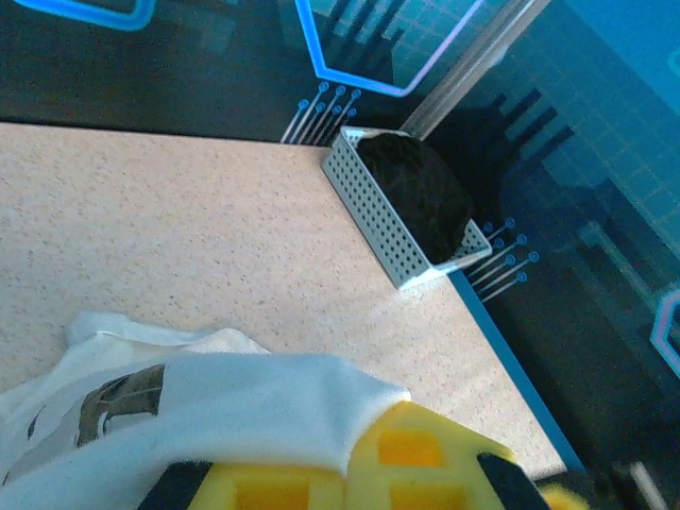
Is the surface at 198,252 at less than 40 cm from the camera?
[A] Yes
[B] No

[B] No

Nearer to camera: the surface at 627,373, or the surface at 480,283?
[A] the surface at 627,373
[B] the surface at 480,283

[A] the surface at 627,373

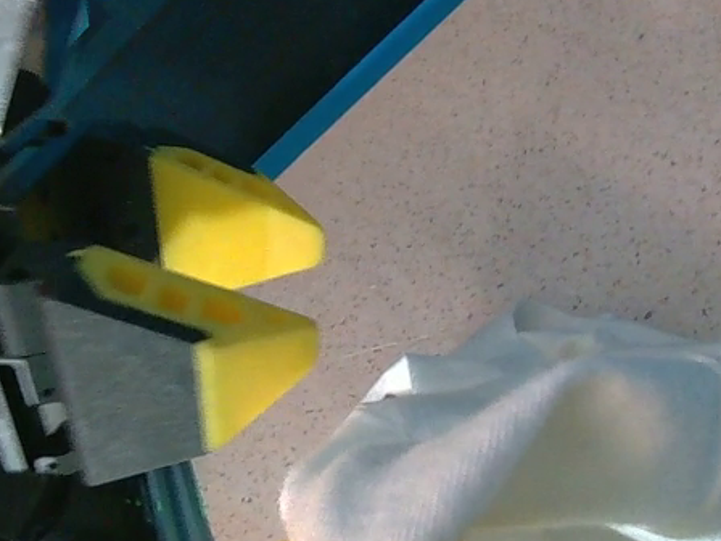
Is the surface at 412,169 at less than 90 cm from the camera?
[A] Yes
[B] No

[A] Yes

Nearer to camera: the surface at 428,301, or the surface at 164,139?
[A] the surface at 164,139
[B] the surface at 428,301

[A] the surface at 164,139

